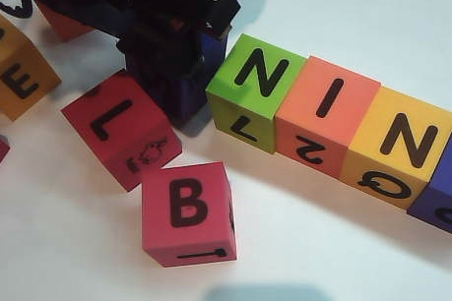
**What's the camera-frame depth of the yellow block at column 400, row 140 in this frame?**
0.271 meters, roughly.

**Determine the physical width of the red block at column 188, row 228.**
I'd put it at 0.053 meters.

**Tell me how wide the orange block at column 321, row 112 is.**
Close to 0.048 meters.

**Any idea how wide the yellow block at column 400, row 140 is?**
About 0.049 meters across.

